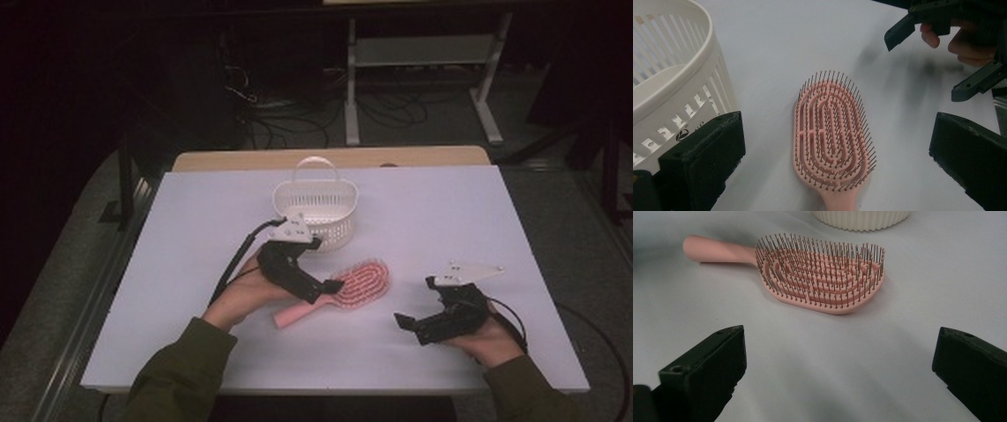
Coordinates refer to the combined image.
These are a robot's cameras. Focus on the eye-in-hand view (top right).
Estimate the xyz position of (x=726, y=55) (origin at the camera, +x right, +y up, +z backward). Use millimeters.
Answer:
(-129, 69, -261)

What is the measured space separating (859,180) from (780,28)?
262 mm

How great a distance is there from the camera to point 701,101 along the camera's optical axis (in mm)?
122

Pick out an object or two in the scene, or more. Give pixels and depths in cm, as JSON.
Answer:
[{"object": "basket wall", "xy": [673, 82], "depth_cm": 9.2}]

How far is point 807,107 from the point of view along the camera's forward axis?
0.20m

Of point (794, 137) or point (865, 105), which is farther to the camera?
point (865, 105)

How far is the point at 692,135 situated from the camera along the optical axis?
6.8cm

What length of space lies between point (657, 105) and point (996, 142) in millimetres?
137

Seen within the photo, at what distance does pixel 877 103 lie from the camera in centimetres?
23.3

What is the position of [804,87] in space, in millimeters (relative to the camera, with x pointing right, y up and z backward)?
(-19, 23, -237)

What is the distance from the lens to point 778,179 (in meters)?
0.17

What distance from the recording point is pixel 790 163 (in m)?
0.18

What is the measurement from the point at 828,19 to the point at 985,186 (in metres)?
0.33

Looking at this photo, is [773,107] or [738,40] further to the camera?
[738,40]

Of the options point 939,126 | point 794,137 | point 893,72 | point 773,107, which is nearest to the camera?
point 939,126

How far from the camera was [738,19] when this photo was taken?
0.32m

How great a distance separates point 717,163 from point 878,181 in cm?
15.0

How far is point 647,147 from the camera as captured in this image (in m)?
0.10
